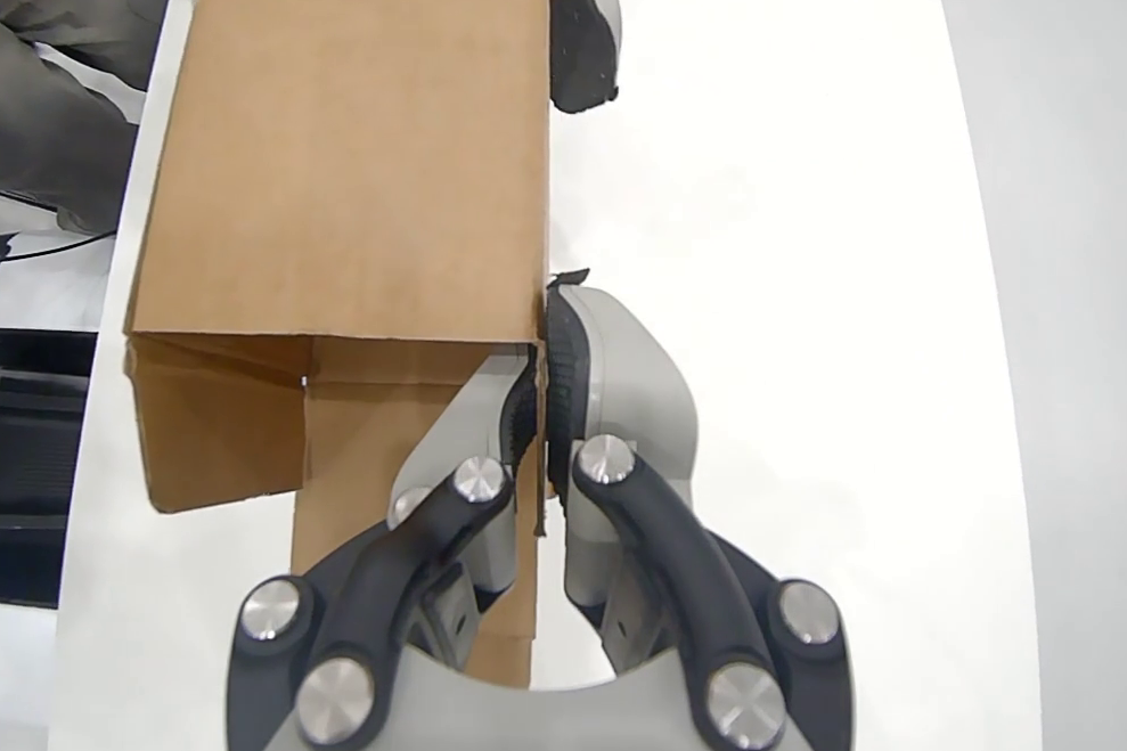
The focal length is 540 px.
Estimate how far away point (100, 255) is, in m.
0.635
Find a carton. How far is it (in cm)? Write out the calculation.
Position in the image: (346, 225)
Edge pixels: (137, 270), (545, 278)
Size in the image = sqrt((545 - 137)^2 + (278 - 270)^2) = 408 px
Physical size ≈ 8.0 cm
Distance = focal length * physical size / size in the image = 540 * 8.0 / 408 = 10.6 cm
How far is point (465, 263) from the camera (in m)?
0.105
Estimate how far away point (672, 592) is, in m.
0.065
